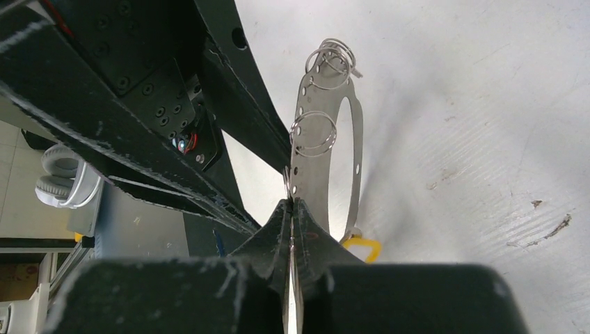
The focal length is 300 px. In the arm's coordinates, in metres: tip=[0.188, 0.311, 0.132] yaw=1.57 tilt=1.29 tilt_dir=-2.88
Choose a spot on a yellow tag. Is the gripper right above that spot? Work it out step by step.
Yellow tag: at (362, 246)
Spot straight below the gripper: (393, 226)
Error right in the image ≈ -0.026 m
Error up in the image ≈ -0.014 m
Image right, in the arm's axes = (cos(yaw), sin(yaw)) = (cos(1.57), sin(1.57)) = (0.001, 1.000)
Image up, in the arm's axes = (-sin(yaw), cos(yaw)) = (-1.000, 0.001)
Move = error right × image right + error up × image up = -0.026 × (0.001, 1.000) + (-0.014) × (-1.000, 0.001) = (0.014, -0.026) m
Target = tip + move = (0.188, 0.311) + (0.014, -0.026) = (0.202, 0.285) m
Distance to move = √(0.014² + (-0.026)²) = 0.030 m
Lined up (within 0.02 m)? 0.030 ≥ 0.02, so no
